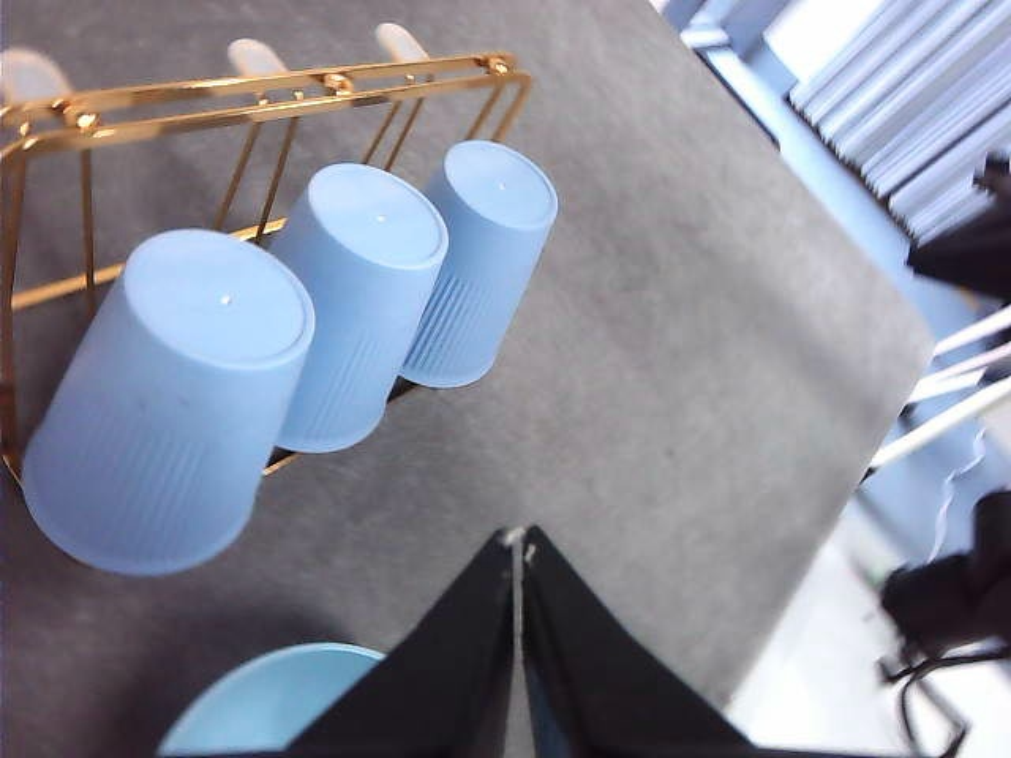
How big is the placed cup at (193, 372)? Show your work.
Actual size ≈ 12.8 cm
Opposite edges: (95, 565), (258, 248)
Size in pixels = √((258 - 95)² + (565 - 248)²) = 356 px
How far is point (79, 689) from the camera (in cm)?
27.5
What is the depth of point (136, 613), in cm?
29.8
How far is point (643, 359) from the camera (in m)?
0.554
